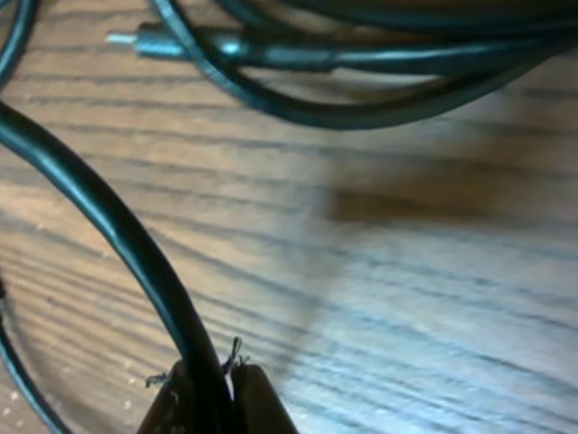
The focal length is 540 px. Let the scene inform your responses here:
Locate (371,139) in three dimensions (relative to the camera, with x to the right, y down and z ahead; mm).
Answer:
(16, -16, 110)

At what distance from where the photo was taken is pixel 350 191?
115 mm

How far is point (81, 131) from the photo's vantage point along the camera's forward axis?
0.14 m

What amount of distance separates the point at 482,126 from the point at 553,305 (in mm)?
37

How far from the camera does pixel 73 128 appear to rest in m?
0.14

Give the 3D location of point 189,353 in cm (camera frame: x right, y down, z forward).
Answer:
(-1.5, 2.1, 8.1)

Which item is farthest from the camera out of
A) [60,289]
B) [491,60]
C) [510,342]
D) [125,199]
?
[60,289]

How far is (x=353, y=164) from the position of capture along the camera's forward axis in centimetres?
11.3

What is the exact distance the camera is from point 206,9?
112 millimetres

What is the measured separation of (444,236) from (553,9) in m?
0.04

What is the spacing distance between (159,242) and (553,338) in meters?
0.09

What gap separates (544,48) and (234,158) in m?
0.06

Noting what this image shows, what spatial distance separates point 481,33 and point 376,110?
0.02 meters

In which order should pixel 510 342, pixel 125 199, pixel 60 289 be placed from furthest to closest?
pixel 60 289, pixel 125 199, pixel 510 342

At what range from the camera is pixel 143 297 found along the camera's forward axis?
0.481 feet

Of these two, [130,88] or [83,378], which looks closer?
[130,88]

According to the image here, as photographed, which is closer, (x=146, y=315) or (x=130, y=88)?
(x=130, y=88)

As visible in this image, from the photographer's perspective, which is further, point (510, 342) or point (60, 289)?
point (60, 289)

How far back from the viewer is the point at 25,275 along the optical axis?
0.16 m

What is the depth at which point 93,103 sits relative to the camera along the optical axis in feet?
0.43

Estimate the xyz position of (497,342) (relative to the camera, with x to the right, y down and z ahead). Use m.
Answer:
(0.042, 0.025, 0.116)

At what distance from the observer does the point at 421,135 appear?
0.11 m

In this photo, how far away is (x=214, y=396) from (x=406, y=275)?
0.05 meters
